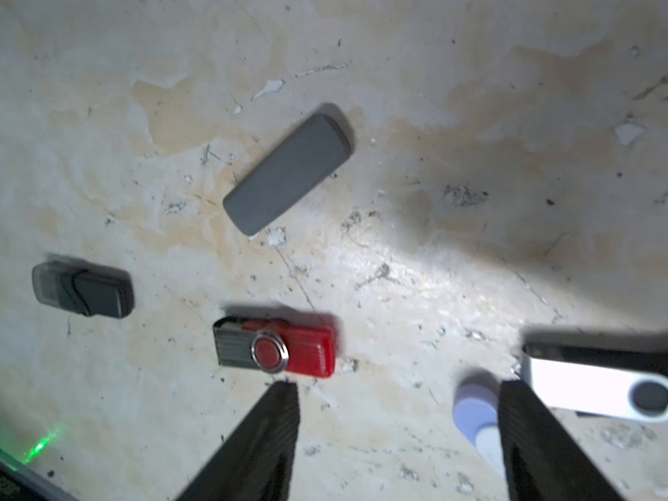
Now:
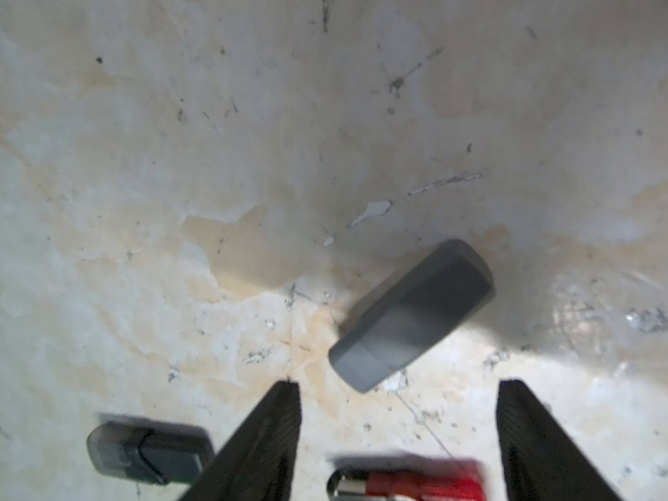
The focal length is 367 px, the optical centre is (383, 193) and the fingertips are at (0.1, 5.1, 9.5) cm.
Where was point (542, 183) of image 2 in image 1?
[388, 75]
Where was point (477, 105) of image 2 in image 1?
[346, 9]
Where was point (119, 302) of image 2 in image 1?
[76, 151]
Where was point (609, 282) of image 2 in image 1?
[431, 161]
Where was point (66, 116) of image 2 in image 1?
out of view
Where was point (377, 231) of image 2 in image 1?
[272, 105]
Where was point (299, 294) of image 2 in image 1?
[211, 154]
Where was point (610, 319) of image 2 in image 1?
[431, 192]
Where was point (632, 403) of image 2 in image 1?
[447, 269]
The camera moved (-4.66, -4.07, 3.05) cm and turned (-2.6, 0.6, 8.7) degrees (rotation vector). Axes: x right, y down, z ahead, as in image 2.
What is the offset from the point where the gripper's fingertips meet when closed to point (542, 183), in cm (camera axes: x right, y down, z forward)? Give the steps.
In image 1: (388, 75)
Lens distortion: small
Without the rotation = (388, 75) rotated by (2.6, -0.6, -8.7) degrees = (365, 57)
Shift in x = 365 − 542 = -177 px
Pixels from centre = 365 − 383 = -18 px
Depth = (focal length × move right − pixels from centre × move ahead) ÷ shift = (367 × (-4.66) − (-18) × 3.05) ÷ (-177) = (-1710.22 − (-54.9)) ÷ (-177) = -1655.32 ÷ (-177) = 9.4 cm
Right of the camera = (x − centre x) × depth ÷ focal length = (542 − 383) × 9.4 ÷ 367 = 4.1 cm
Down from the camera = (y − centre y) × depth ÷ focal length = (183 − 193) × 9.4 ÷ 367 = -0.3 cm
From the fingertips = (right, down, depth) − fingertips = (4.1, -0.3, 9.4) − (0.1, 5.1, 9.5) = (4.0, -5.4, -0.1) cm
Would closing now pinch that exact spot? no
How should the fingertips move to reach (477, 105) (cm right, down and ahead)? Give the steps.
In image 1: (346, 9)
Lens distortion: small
Without the rotation = (346, 9) rotated by (2.6, -0.6, -8.7) degrees = (312, -4)
Shift in x = 312 − 477 = -165 px
Pixels from centre = 312 − 383 = -71 px
Depth = (focal length × move right − pixels from centre × move ahead) ÷ shift = (367 × (-4.66) − (-71) × 3.05) ÷ (-165) = (-1710.22 − (-216.55)) ÷ (-165) = -1493.67 ÷ (-165) = 9.1 cm
Right of the camera ≈ 2.3 cm
Down from the camera ≈ -2.0 cm
From the fingertips = (right, down, depth) − fingertips = (2.3, -2.0, 9.1) − (0.1, 5.1, 9.5) = (2.2, -7.1, -0.4) cm
Would closing now pinch that exact spot? no
